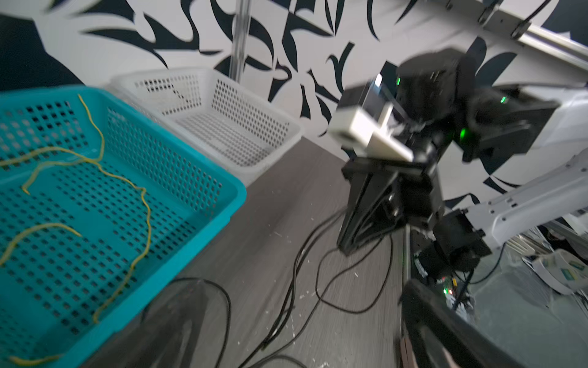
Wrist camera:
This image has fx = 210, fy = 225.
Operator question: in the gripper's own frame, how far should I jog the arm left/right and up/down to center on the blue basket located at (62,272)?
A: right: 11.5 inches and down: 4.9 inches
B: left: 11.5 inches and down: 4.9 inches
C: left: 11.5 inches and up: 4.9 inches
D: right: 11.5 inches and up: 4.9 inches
B
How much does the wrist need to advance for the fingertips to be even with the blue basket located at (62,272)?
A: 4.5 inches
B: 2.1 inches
A
